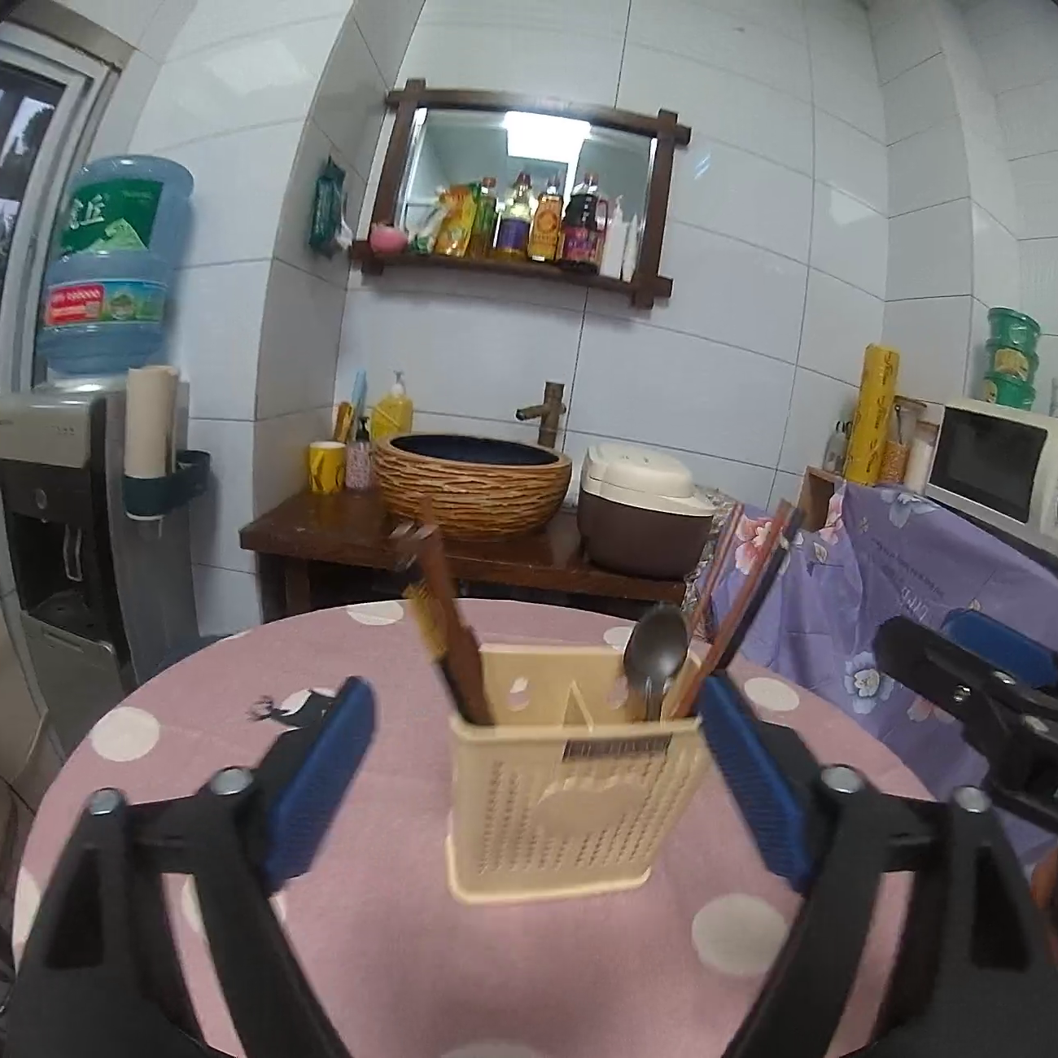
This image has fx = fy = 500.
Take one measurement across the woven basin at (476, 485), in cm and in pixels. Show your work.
True size ~ 34.2 cm
Edge pixels: (376, 484), (565, 493)
Size in pixels = sqrt((565 - 376)**2 + (493 - 484)**2) = 189 px
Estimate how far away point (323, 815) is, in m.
0.08
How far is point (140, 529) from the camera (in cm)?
61.9
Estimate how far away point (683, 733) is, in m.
0.22
